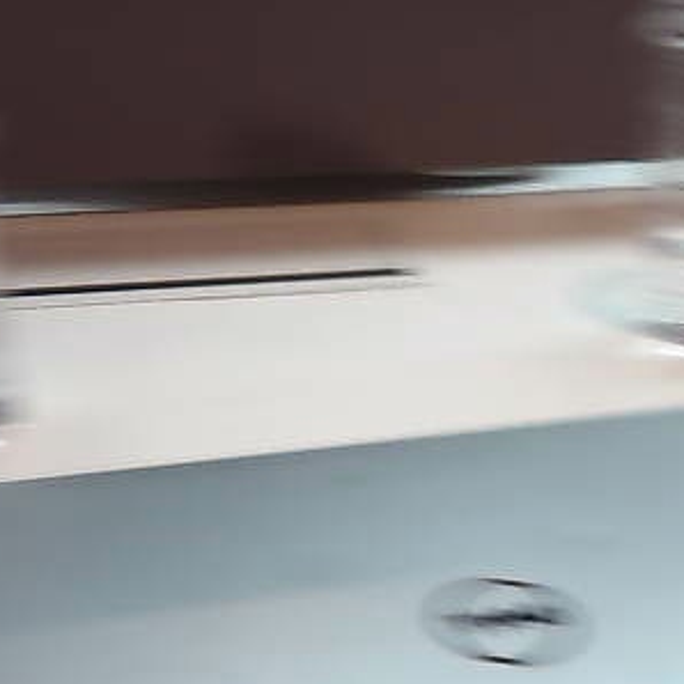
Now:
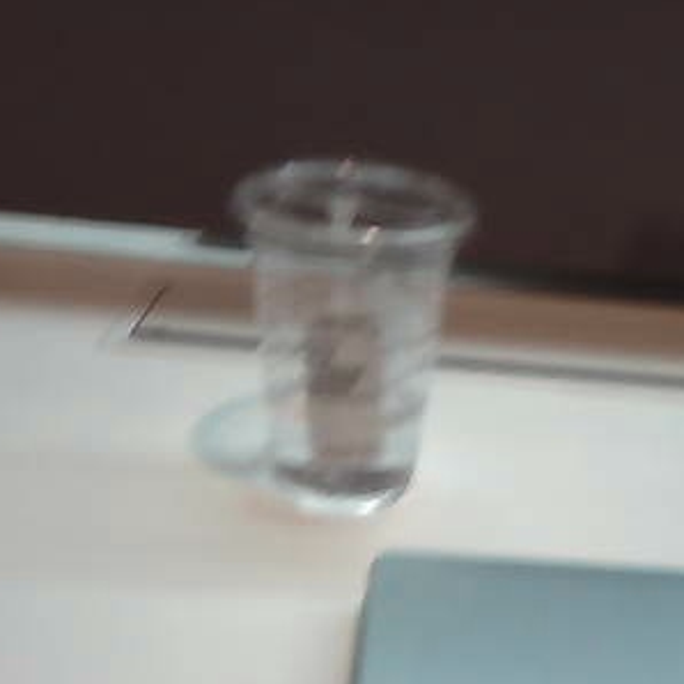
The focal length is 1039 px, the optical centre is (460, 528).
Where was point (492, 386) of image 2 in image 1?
[107, 310]
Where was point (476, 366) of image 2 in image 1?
[89, 292]
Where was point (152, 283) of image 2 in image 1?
out of view
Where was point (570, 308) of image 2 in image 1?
[195, 221]
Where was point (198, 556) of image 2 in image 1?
out of view
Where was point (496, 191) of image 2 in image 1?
[83, 106]
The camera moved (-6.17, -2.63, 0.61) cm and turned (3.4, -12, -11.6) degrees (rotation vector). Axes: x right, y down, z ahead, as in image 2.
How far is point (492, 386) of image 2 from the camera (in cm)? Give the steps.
Same point in image 1: (107, 310)
Lens distortion: small
With the camera's turn undone = (107, 310) rotated by (-3.4, 12, 11.6) degrees = (379, 340)
Disparity in x = 379 − 492 = -113 px
Pixels from centre = 379 − 460 = -81 px
Depth = (focal length × move right − pixels from centre × move ahead) / disparity = (1039 × (-6.17) − (-81) × 0.61) / (-113) = (-6410.63 − (-49.41)) / (-113) = -6361.22 / (-113) = 56.3 cm
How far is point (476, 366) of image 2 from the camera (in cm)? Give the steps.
Same point in image 1: (89, 292)
Lens distortion: small
With the camera's turn undone = (89, 292) rotated by (-3.4, 12, 11.6) degrees = (367, 321)
Disparity in x = 367 − 476 = -109 px
Pixels from centre = 367 − 460 = -93 px
Depth = (focal length × move right − pixels from centre × move ahead) / disparity = (1039 × (-6.17) − (-93) × 0.61) / (-109) = (-6410.63 − (-56.73)) / (-109) = -6353.9 / (-109) = 58.3 cm
